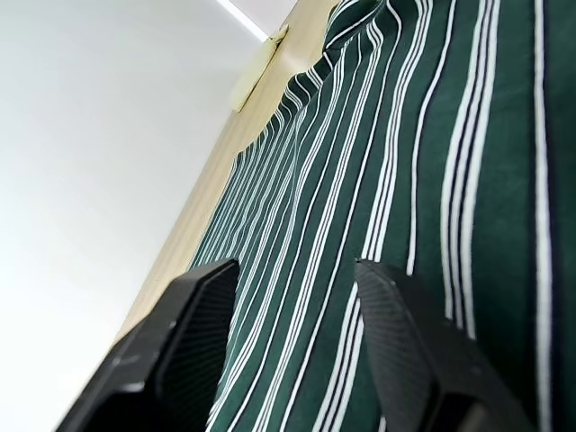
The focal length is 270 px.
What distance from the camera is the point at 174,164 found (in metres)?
0.675

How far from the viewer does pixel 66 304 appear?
540mm

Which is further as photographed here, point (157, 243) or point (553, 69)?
point (157, 243)

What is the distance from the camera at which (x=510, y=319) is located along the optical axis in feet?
0.254

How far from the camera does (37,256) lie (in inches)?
20.39

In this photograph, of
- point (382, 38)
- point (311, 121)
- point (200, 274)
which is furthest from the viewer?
point (311, 121)

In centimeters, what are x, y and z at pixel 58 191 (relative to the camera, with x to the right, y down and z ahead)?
(-46.5, -7.8, 54.1)

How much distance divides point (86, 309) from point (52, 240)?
0.151m

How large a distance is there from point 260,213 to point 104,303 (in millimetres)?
503

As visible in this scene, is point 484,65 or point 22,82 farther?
point 22,82

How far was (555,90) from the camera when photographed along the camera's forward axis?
9.1 centimetres

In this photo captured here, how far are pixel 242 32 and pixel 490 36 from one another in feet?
2.794

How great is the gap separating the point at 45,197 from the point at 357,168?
0.636 m

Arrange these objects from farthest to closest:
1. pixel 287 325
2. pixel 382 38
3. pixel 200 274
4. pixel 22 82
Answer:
pixel 22 82, pixel 382 38, pixel 287 325, pixel 200 274

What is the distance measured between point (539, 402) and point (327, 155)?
17.5cm

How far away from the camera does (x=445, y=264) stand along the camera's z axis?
99mm

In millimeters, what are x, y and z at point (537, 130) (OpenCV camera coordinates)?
(83, -34, 91)

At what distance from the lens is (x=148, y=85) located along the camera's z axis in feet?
2.138

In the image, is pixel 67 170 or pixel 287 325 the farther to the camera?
pixel 67 170

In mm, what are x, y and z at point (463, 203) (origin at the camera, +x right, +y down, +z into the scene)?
(64, -10, 101)

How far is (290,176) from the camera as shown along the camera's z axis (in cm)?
25.0

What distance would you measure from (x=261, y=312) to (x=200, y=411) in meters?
0.123

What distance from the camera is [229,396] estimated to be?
0.579ft
